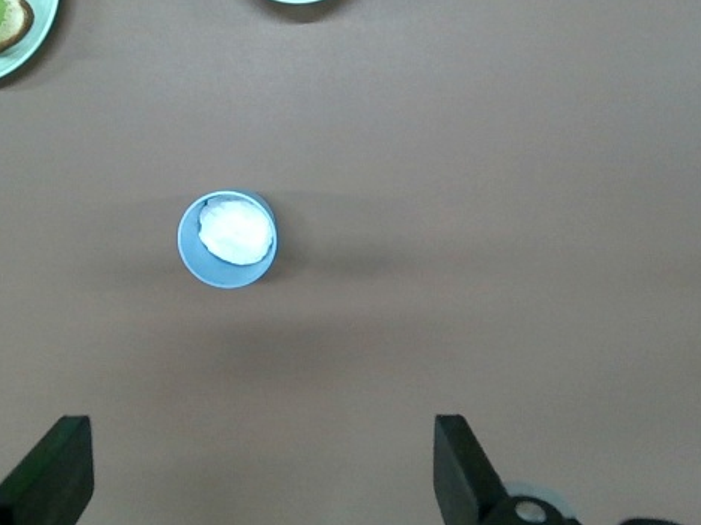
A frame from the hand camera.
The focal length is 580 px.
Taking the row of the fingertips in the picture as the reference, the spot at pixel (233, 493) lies below it.
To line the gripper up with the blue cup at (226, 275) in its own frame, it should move 61 mm to the left and 34 mm down.
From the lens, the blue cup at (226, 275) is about 542 mm away.
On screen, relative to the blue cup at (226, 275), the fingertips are lower.
